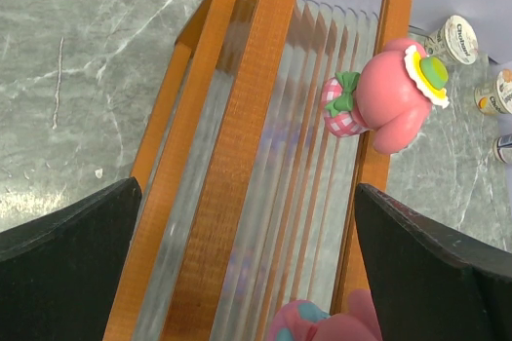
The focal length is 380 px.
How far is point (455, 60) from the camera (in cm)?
69.5
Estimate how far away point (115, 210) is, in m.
0.126
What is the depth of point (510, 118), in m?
0.793
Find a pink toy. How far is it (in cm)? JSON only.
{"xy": [388, 99], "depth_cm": 17.6}
